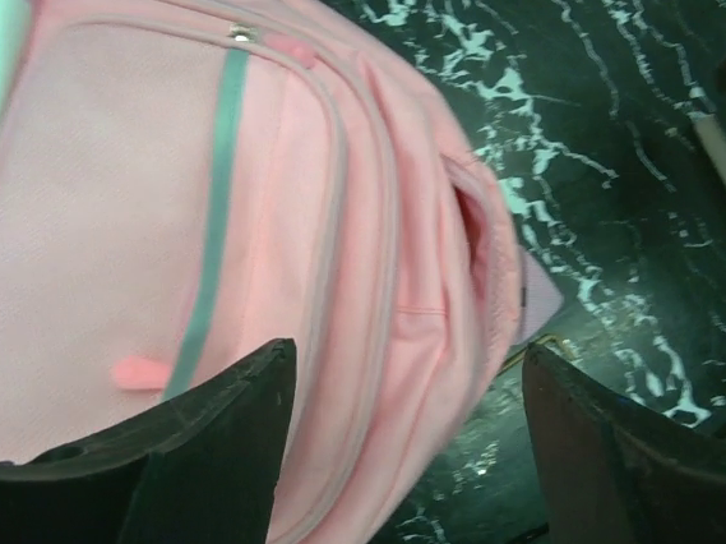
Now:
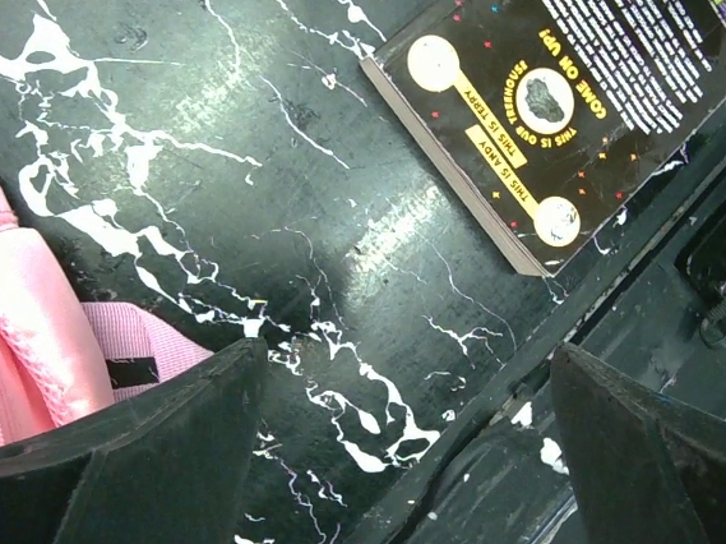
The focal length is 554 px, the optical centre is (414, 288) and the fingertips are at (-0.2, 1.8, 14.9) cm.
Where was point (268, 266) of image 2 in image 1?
[607, 245]
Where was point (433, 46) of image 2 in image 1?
out of view
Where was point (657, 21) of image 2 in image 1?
out of view
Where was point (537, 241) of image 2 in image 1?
out of view
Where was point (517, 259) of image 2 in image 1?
out of view
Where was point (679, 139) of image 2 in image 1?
out of view
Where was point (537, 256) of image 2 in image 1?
out of view
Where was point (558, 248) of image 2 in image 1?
out of view
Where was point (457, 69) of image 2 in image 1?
out of view
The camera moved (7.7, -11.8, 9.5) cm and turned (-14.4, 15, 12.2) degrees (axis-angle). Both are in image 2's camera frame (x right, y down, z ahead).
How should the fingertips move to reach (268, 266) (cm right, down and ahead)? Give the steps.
Same point in image 1: (607, 245)
Lens distortion: small
Corrected for the turn = (607, 245) rotated by (14.4, -15, -12.2) degrees = (433, 80)
Disparity in y = 80 − 266 = -186 px
Pixels from centre = 80 − 288 = -208 px
Depth = (focal length × move down − pixels from centre × move ahead) / disparity = (554 × (-11.8) − (-208) × 9.5) / (-186) = (-6537.2 − (-1976)) / (-186) = -4561.2 / (-186) = 24.5 cm
Right of the camera = (x − centre x) × depth / focal length = (268 − 414) × 24.5 / 554 = -6.5 cm
Down from the camera = (y − centre y) × depth / focal length = (266 − 288) × 24.5 / 554 = -1.0 cm
From the fingertips = (right, down, depth) − fingertips = (-6.5, -1.0, 24.5) − (-0.2, 1.8, 14.9) = (-6.3, -2.8, 9.6) cm
Is that point where the fingertips would close? no
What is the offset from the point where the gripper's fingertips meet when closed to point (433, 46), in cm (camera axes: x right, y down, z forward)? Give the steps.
Same point in image 1: out of view, so can't triangulate
Depth ≈ 23.8 cm
Right of the camera = (x − centre x) × depth / focal length = (433 − 414) × 23.8 / 554 = 0.8 cm
Down from the camera = (y − centre y) × depth / focal length = (46 − 288) × 23.8 / 554 = -10.4 cm
From the fingertips = (right, down, depth) − fingertips = (0.8, -10.4, 23.8) − (-0.2, 1.8, 14.9) = (1.0, -12.2, 8.9) cm
Is that point where the fingertips would close? no
